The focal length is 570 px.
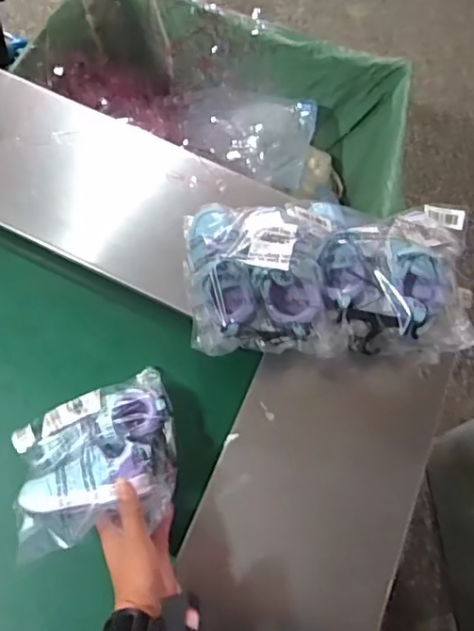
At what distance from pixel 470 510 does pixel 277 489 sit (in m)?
0.76

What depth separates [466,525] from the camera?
4.326ft

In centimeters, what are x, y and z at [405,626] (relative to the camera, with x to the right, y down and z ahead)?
(39.0, 72.4, 144.4)

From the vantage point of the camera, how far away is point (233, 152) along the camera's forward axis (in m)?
1.23

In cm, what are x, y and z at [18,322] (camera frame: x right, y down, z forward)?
(-30.5, 0.9, 78.1)

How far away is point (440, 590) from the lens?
4.706 feet

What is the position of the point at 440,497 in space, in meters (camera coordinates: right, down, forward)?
(0.460, 0.410, 1.384)

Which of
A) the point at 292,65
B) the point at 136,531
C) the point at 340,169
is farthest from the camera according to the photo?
the point at 340,169

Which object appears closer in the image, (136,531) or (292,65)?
(136,531)

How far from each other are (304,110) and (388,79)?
0.17 meters

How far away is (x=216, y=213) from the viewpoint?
0.73 meters

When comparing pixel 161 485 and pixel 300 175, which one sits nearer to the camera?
pixel 161 485

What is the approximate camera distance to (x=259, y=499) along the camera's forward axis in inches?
29.06

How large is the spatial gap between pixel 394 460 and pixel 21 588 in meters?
0.50

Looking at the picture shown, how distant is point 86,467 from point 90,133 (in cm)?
51.2

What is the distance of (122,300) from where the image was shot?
80.5 cm

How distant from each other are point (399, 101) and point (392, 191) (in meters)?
0.21

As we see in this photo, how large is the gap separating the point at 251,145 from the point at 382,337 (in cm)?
64.4

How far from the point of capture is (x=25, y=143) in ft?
2.91

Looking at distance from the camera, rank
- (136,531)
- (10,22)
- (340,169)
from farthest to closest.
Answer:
1. (10,22)
2. (340,169)
3. (136,531)

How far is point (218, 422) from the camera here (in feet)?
2.56

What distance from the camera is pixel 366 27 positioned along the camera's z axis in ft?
6.38

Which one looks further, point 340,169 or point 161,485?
point 340,169
